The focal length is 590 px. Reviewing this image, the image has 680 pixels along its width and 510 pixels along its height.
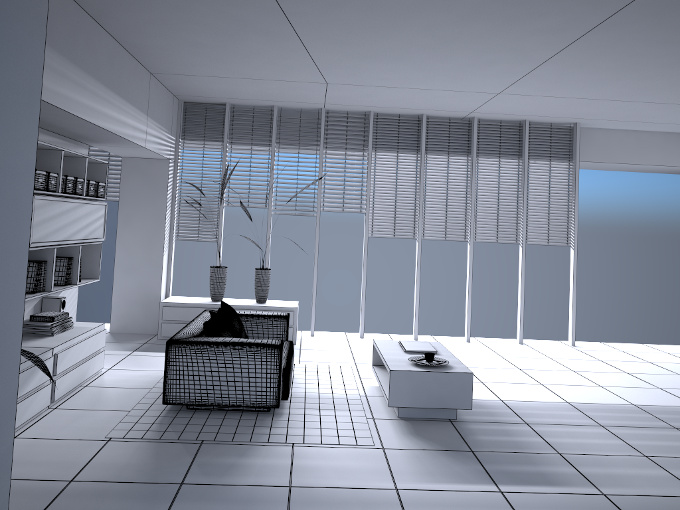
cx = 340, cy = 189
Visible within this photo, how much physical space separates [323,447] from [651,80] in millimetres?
4652

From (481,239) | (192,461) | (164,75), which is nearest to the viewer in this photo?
(192,461)

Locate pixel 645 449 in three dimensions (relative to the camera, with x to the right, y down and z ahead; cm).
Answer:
(215, 184, 413)

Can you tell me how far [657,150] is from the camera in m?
8.48

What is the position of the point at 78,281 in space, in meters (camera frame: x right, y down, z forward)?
(-2.48, 0.87, 5.54)

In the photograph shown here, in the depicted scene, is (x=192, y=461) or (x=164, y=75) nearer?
(x=192, y=461)

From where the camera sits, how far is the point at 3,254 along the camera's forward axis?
148 centimetres

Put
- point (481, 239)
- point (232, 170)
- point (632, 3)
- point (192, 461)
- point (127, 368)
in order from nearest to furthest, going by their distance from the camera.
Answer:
point (192, 461) < point (632, 3) < point (127, 368) < point (232, 170) < point (481, 239)

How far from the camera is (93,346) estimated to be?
17.1 feet

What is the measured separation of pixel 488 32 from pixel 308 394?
3380 mm

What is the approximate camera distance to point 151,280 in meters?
7.42

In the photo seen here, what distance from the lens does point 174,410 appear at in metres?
4.50

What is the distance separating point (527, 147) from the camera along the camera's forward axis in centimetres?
805

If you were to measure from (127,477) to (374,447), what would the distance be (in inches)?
61.8

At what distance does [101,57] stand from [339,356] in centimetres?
397

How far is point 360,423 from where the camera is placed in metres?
4.39

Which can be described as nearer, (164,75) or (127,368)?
(127,368)

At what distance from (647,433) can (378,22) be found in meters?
3.77

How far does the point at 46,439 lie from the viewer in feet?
12.5

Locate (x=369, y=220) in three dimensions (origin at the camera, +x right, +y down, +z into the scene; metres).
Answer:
(0.40, 0.42, 7.99)

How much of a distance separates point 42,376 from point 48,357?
0.52 feet

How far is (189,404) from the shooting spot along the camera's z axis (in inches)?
173

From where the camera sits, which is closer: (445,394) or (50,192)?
(445,394)
